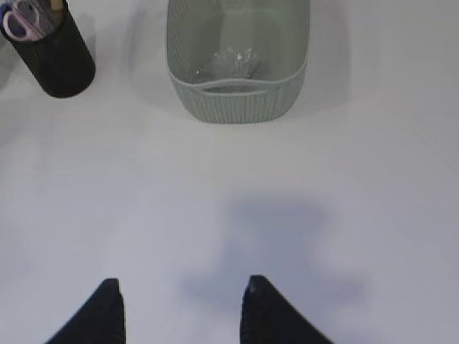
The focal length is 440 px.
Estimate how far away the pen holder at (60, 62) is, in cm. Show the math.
Actual size ≈ 7.6 cm
Opposite edges: (26, 65), (83, 39)
Apparent size = √((83 − 26)² + (65 − 39)²) = 63 px
Distance = focal length × actual size ÷ apparent size = 440 × 7.6 ÷ 63 = 53.1 cm
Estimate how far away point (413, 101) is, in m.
0.507
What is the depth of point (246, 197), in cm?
49.4
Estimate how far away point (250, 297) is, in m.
0.106
